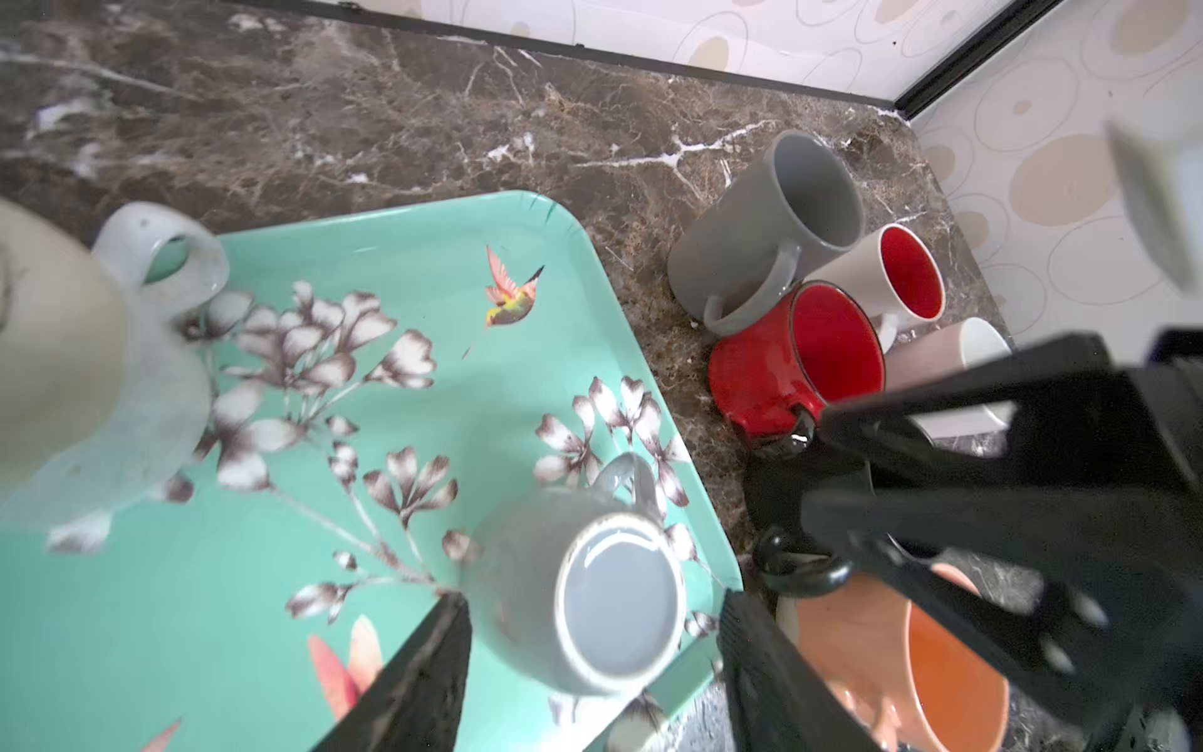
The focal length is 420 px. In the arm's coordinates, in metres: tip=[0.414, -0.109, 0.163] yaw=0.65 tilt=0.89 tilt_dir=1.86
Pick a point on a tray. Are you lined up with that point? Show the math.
Tray: at (173, 638)
Where the gripper would land, going straight down: (525, 593)
Offset right in the image ≈ -0.121 m
Offset up in the image ≈ -0.017 m
Image right, in the arm's axes = (cos(yaw), sin(yaw)) = (cos(0.65), sin(0.65)) = (0.796, 0.605)
Image up, in the arm's axes = (-sin(yaw), cos(yaw)) = (-0.605, 0.796)
Move = offset right × image right + offset up × image up = -0.121 × (0.796, 0.605) + (-0.017) × (-0.605, 0.796) = (-0.086, -0.087) m
Goal = tip + move = (0.414, -0.109) + (-0.086, -0.087) = (0.328, -0.196) m
Distance to move = √((-0.086)² + (-0.087)²) = 0.122 m
Lined up (within 0.02 m)? 0.122 ≥ 0.02, so no
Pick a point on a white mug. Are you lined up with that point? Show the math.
White mug: at (879, 288)
Where the gripper would land, going straight down: (525, 593)
Offset right in the image ≈ 0.281 m
Offset up in the image ≈ 0.187 m
Image right, in the arm's axes = (cos(yaw), sin(yaw)) = (cos(0.65), sin(0.65)) = (0.796, 0.605)
Image up, in the arm's axes = (-sin(yaw), cos(yaw)) = (-0.605, 0.796)
Move = offset right × image right + offset up × image up = 0.281 × (0.796, 0.605) + 0.187 × (-0.605, 0.796) = (0.111, 0.319) m
Goal = tip + move = (0.414, -0.109) + (0.111, 0.319) = (0.525, 0.210) m
Distance to move = √(0.111² + 0.319²) = 0.338 m
Lined up (within 0.02 m)? 0.338 ≥ 0.02, so no
